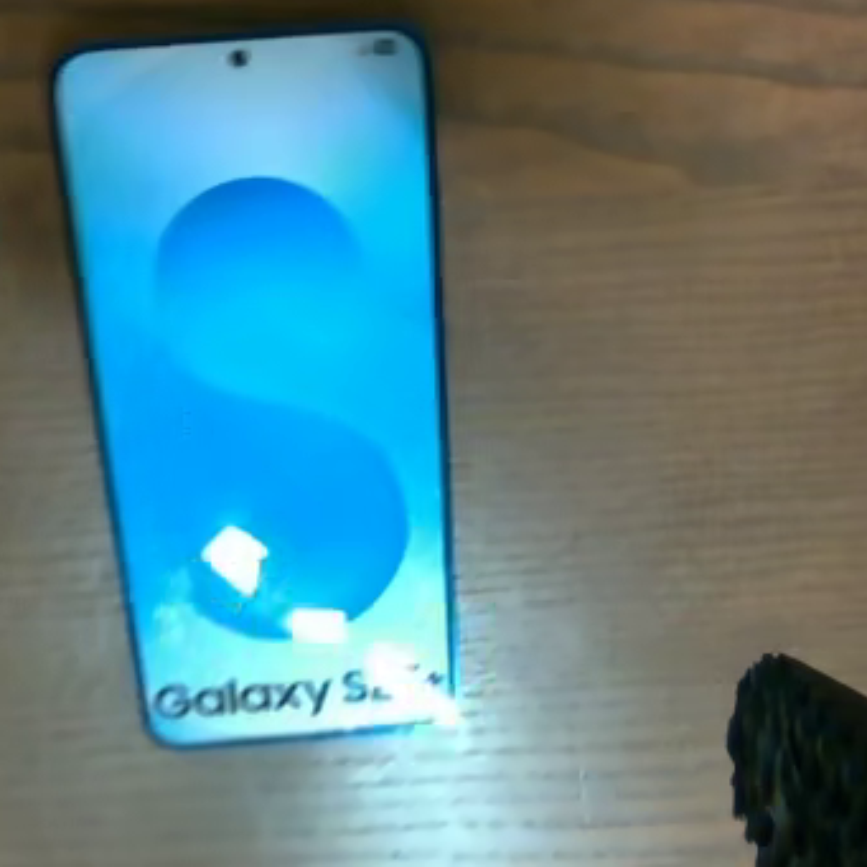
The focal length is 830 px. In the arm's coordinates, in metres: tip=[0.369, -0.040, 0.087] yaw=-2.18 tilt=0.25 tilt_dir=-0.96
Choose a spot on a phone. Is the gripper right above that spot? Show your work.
Phone: pixel (245, 143)
Where the gripper would land: (301, 478)
Gap right in the image ≈ -0.011 m
Gap up in the image ≈ 0.069 m
Image right, in the arm's axes = (cos(yaw), sin(yaw)) = (cos(-2.18), sin(-2.18)) = (-0.572, -0.820)
Image up, in the arm's axes = (-sin(yaw), cos(yaw)) = (0.820, -0.572)
Move = gap right * image right + gap up * image up = -0.011 * (-0.572, -0.820) + 0.069 * (0.820, -0.572) = (0.063, -0.030) m
Goal = tip + move = (0.369, -0.040) + (0.063, -0.030) = (0.432, -0.070) m
Distance to move = sqrt(0.063^2 + (-0.030)^2) = 0.070 m
Lined up (within 0.02 m)? 0.070 >= 0.02, so no
